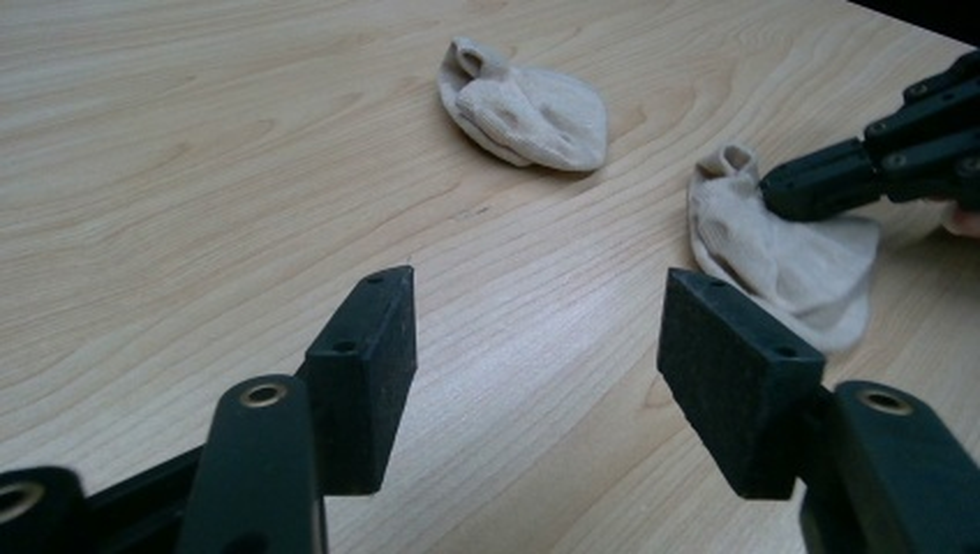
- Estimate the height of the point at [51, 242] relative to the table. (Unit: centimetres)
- Its height is 0.0 centimeters.
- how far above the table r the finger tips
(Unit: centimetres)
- The drop is 6.2 centimeters.
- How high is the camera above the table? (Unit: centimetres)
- The camera is at 15.2 centimeters.
